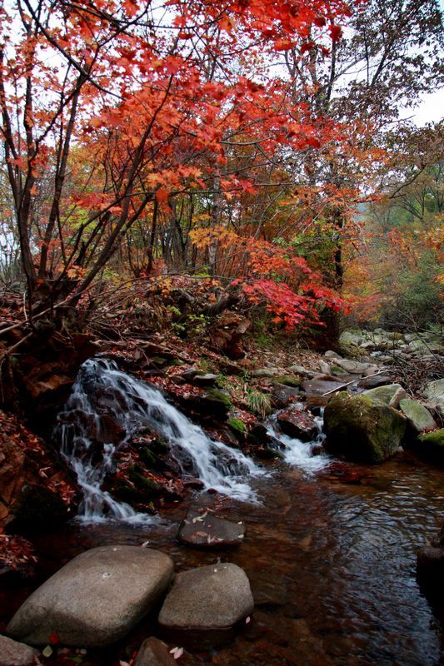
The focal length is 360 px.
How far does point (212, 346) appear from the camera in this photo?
401 inches

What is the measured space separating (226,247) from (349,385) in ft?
20.1

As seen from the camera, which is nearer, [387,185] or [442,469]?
[442,469]

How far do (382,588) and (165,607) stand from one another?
83.0 inches

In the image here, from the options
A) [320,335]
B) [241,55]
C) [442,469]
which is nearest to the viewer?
[442,469]

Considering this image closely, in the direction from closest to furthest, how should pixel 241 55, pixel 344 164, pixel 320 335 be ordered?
pixel 241 55 < pixel 344 164 < pixel 320 335

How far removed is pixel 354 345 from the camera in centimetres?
1977

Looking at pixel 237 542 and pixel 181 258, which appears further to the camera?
pixel 181 258

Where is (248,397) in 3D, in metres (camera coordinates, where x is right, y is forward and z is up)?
(0.64, 8.51, -1.55)

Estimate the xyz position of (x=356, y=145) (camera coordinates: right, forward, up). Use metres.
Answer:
(4.60, 12.19, 6.45)

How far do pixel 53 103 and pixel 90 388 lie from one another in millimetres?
4542

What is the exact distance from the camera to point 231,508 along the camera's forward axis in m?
4.98

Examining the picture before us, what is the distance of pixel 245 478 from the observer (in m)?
6.07

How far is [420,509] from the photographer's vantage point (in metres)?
5.01

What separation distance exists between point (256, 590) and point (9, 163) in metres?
5.27

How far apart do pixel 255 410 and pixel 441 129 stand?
12559 millimetres

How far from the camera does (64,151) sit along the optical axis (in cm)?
449

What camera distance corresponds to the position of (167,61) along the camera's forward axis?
132 inches

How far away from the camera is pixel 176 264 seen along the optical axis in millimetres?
12688

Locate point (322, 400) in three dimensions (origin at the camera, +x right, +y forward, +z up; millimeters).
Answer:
(2735, 9633, -1820)

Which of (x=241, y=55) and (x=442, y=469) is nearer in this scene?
(x=442, y=469)

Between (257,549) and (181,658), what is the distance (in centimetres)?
159

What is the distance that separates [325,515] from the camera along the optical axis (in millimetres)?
4836
